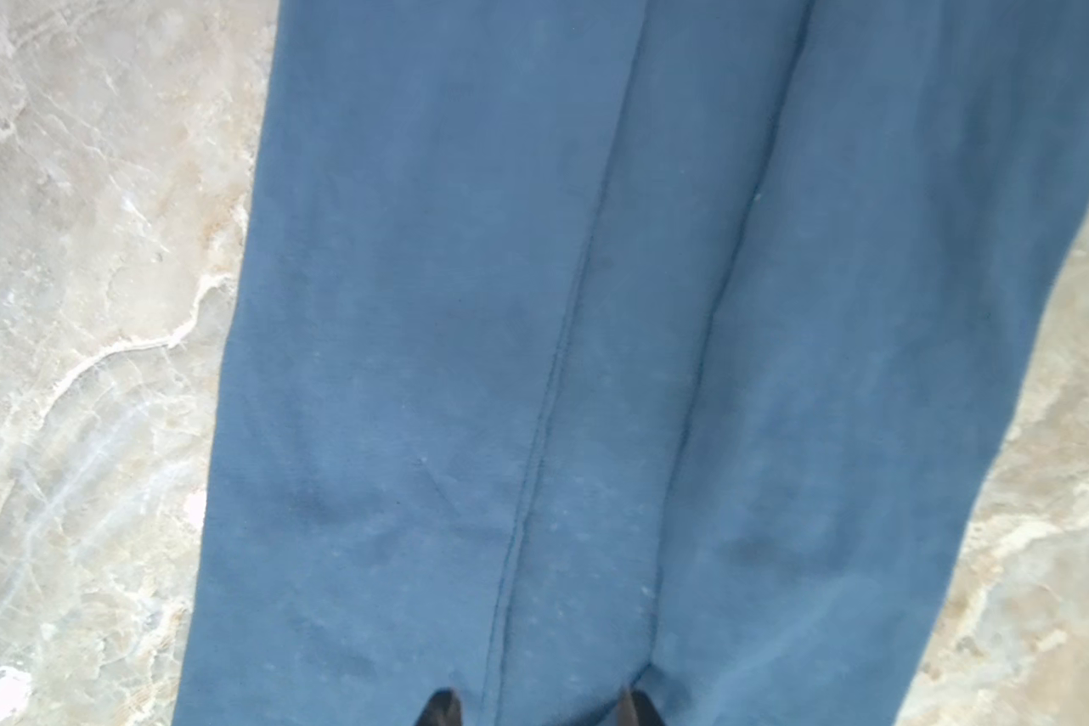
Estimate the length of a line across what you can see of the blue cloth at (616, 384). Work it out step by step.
Physical size ≈ 24.7 cm
Edges: (231, 331), (1000, 438)
Apparent size = √((1000 - 231)² + (438 - 331)²) = 776 px
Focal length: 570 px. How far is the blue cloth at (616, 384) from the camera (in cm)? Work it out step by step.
Distance = focal length × physical size / apparent size = 570 × 24.7 / 776 = 18.1 cm
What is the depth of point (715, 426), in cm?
18.1
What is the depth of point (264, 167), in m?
0.166
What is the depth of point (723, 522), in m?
0.186
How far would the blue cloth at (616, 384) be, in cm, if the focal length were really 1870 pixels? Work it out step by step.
Distance = focal length × physical size / apparent size = 1870 × 24.7 / 776 = 59.5 cm
